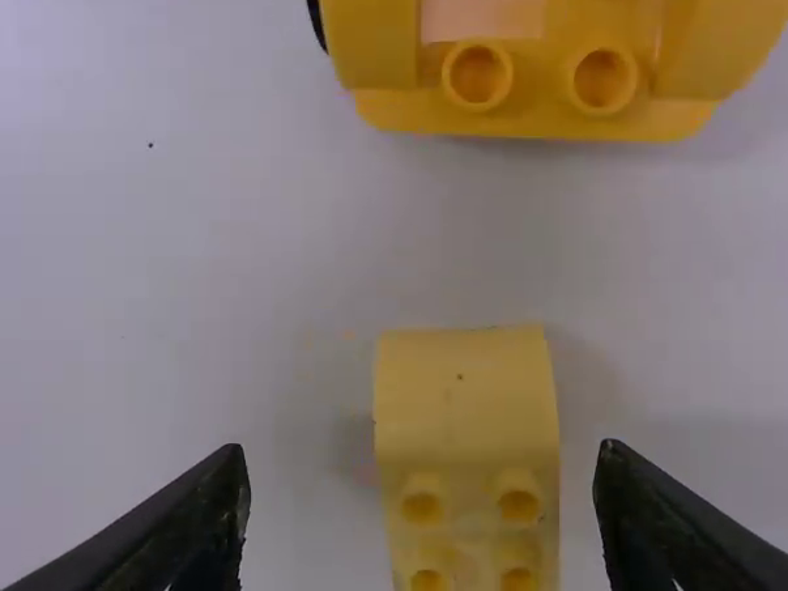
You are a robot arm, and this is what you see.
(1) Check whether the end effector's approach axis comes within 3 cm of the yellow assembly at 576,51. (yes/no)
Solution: No
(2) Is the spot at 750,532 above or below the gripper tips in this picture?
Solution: Below
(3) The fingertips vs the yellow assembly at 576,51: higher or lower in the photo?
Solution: Lower
